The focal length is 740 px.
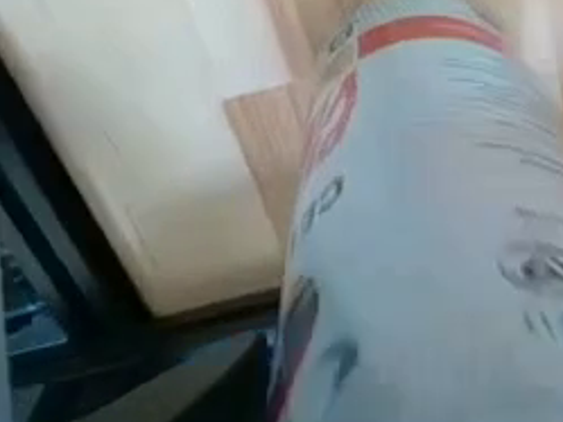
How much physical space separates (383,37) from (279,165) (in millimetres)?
70

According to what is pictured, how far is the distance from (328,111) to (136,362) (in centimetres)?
12.6

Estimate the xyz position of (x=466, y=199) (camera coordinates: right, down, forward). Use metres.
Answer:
(0.023, -0.002, 0.091)

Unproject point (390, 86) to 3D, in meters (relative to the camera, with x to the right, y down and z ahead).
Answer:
(0.020, -0.022, 0.132)

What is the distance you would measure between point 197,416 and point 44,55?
154mm

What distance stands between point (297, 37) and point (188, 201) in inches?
2.40

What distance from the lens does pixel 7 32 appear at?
0.694 ft

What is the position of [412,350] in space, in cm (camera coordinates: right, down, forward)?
(1.3, 1.4, 7.2)

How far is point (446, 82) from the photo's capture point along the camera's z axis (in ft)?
0.41

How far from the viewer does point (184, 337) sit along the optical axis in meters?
0.24

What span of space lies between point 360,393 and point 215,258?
0.559ft

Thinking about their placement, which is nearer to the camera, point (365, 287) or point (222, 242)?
point (365, 287)

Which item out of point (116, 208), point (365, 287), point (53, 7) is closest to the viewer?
point (365, 287)

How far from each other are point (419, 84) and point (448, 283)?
59 mm

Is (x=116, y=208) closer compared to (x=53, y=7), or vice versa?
(x=53, y=7)

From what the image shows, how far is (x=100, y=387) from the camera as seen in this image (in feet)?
0.77

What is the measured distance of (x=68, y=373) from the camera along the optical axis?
0.792ft

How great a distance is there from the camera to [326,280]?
0.306 ft

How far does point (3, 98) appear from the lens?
0.22m

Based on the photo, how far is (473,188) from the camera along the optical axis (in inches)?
3.68

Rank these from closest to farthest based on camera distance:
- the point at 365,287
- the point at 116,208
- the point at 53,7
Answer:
the point at 365,287 < the point at 53,7 < the point at 116,208

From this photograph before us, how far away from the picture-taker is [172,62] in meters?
0.21
